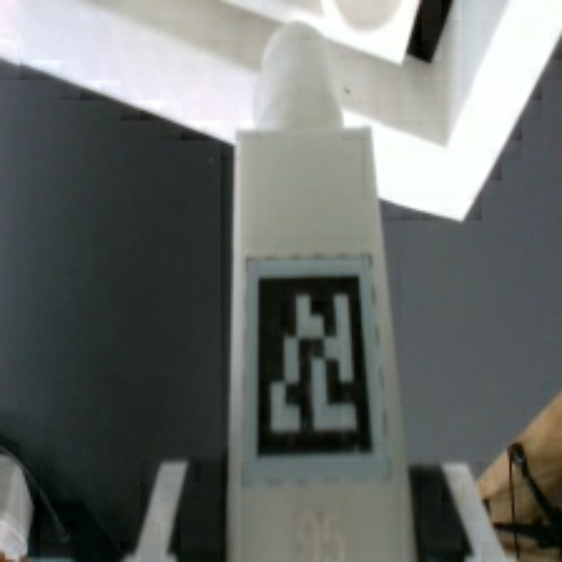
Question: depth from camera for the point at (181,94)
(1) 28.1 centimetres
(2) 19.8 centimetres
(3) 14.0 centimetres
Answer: (3) 14.0 centimetres

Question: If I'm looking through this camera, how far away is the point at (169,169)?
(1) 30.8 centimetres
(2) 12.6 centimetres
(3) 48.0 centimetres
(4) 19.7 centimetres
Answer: (4) 19.7 centimetres

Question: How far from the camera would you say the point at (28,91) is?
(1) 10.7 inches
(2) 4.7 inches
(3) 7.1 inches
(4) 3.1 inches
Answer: (3) 7.1 inches

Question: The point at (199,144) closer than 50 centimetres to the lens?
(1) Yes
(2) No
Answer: (1) Yes

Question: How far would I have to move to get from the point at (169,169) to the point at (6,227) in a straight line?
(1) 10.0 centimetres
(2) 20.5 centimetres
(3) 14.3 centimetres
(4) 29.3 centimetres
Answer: (1) 10.0 centimetres

